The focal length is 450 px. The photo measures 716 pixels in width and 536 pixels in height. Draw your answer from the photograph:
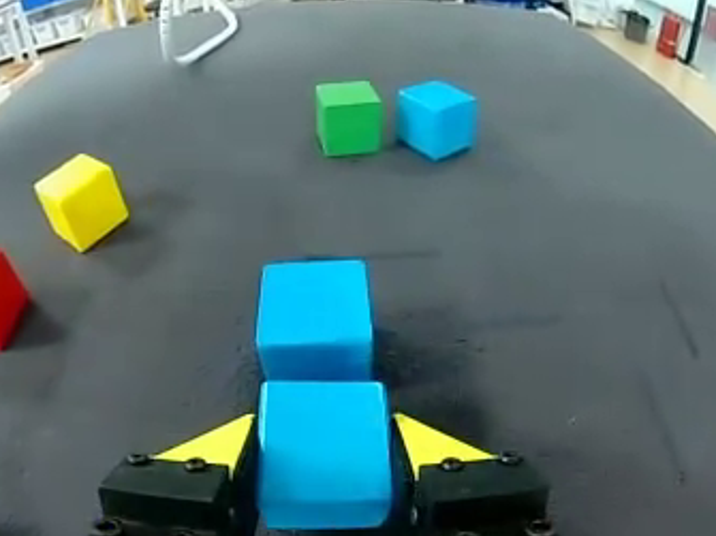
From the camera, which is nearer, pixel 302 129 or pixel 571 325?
pixel 571 325

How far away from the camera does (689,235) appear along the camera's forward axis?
0.618ft

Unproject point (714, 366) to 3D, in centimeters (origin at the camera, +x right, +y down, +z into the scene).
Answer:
(14.1, 3.9, 13.4)

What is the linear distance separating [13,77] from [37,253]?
131.60 inches

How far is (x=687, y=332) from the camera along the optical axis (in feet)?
0.48

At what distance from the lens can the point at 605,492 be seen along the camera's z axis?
0.11 m

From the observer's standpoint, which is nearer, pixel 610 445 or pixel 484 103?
pixel 610 445

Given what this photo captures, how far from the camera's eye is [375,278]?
169mm

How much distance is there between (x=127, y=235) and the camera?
0.612 ft

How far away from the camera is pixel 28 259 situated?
0.17 m

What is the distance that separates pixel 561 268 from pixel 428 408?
0.09 meters

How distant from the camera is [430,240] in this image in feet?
0.61

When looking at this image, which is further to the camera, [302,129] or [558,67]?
[558,67]

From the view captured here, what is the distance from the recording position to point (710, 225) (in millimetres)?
195

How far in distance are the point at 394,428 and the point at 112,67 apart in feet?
1.44

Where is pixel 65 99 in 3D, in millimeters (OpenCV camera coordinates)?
(-260, -150, 320)

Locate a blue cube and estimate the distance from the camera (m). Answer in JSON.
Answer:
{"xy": [325, 455], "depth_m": 0.091}

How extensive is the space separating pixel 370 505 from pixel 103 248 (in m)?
0.16
